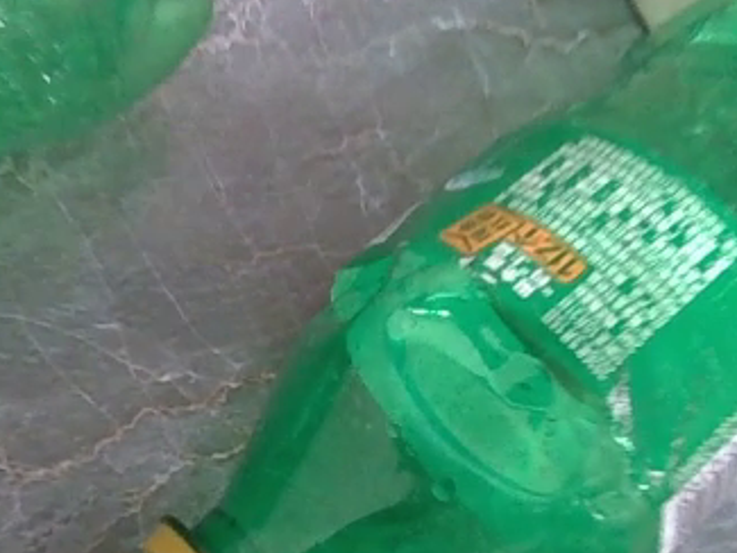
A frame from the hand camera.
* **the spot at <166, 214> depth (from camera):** 16 cm
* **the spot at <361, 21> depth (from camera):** 18 cm
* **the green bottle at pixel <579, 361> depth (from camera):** 11 cm
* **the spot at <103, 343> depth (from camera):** 15 cm
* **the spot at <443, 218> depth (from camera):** 12 cm
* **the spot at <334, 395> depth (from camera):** 11 cm
